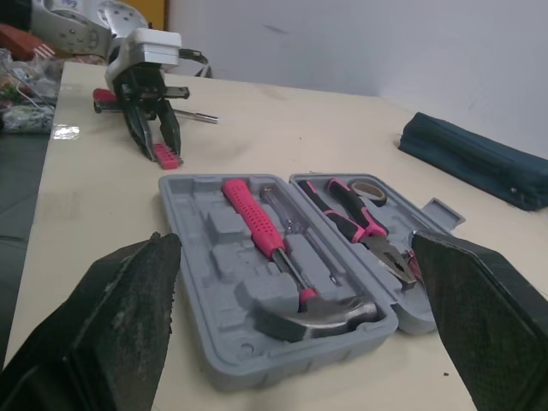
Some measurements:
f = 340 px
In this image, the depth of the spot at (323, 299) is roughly 21 cm.
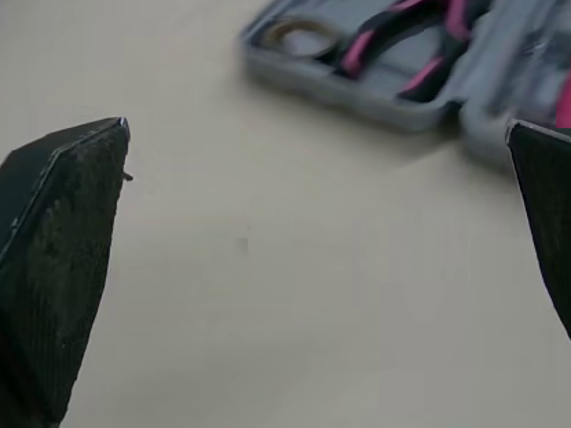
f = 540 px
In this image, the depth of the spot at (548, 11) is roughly 30 cm.
